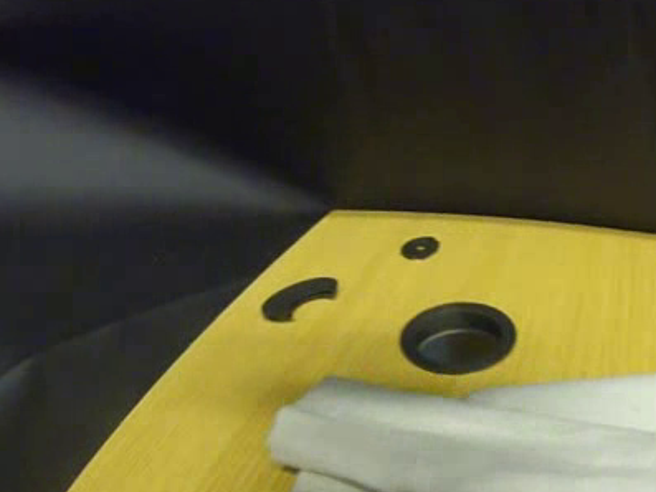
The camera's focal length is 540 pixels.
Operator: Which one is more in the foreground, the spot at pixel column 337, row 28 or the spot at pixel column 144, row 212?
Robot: The spot at pixel column 337, row 28
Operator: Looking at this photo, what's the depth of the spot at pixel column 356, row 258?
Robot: About 0.309 metres
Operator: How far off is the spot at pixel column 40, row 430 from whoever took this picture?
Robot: About 0.389 metres
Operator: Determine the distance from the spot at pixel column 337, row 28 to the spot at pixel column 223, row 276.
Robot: About 0.215 metres
